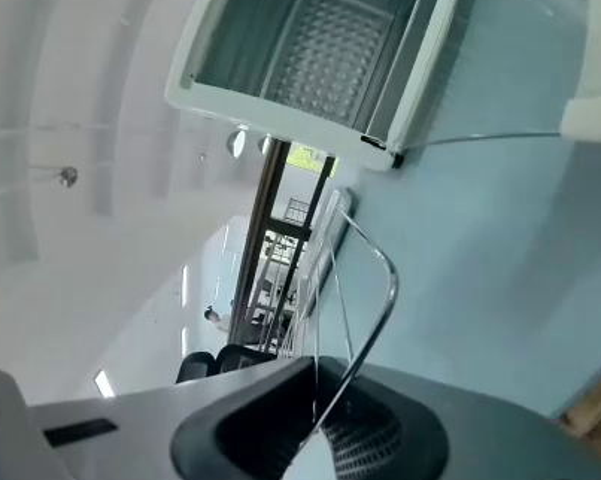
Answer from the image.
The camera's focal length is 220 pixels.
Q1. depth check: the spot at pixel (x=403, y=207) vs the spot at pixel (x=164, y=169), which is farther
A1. the spot at pixel (x=164, y=169)

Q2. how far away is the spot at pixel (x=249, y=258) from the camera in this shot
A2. around 104.0 centimetres

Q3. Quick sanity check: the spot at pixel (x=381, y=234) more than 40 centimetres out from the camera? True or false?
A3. false

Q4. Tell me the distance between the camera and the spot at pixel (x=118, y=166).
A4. around 298.2 centimetres

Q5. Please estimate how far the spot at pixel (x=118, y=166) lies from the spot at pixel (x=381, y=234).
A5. around 419.6 centimetres

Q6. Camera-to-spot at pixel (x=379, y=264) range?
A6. around 25.2 centimetres

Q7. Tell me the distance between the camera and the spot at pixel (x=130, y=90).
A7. around 260.0 centimetres

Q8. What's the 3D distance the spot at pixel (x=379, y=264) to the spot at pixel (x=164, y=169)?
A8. around 483.2 centimetres

